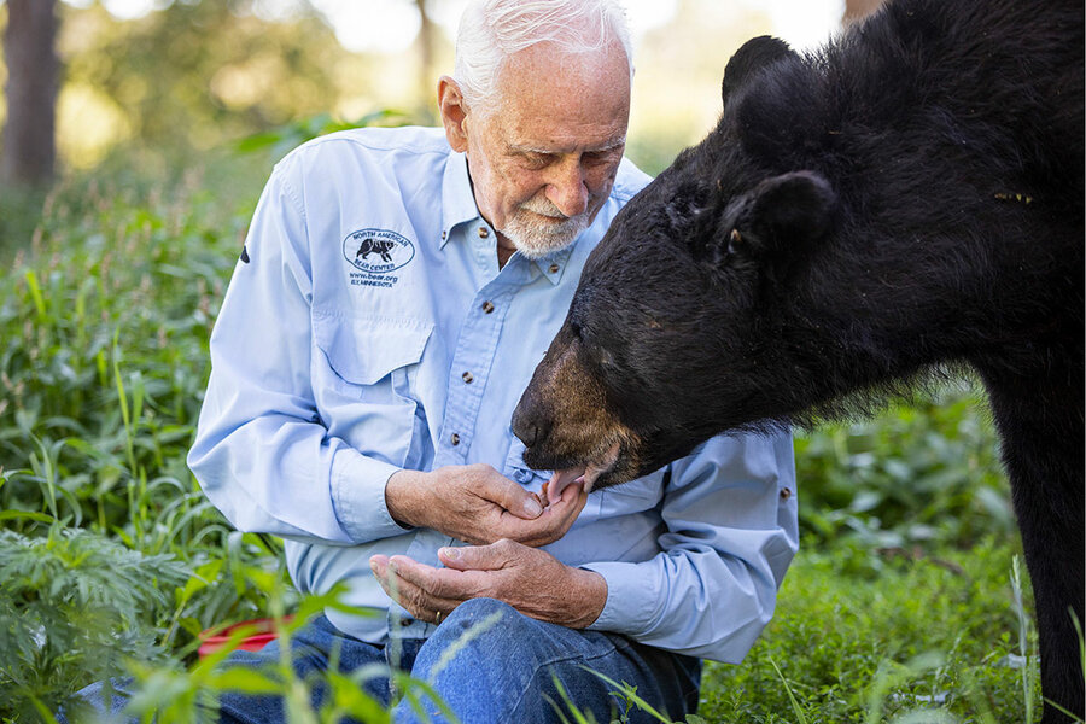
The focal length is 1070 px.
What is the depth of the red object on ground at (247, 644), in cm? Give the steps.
Opposite edges: (204, 633), (290, 620)
Actual size ≈ 27.0 cm
Size in pixels = √((290 − 204)² + (633 − 620)²) = 87 px
Distance from the camera = focal length × actual size / size in pixels = 1070 × 27.0 / 87 = 332.1 cm
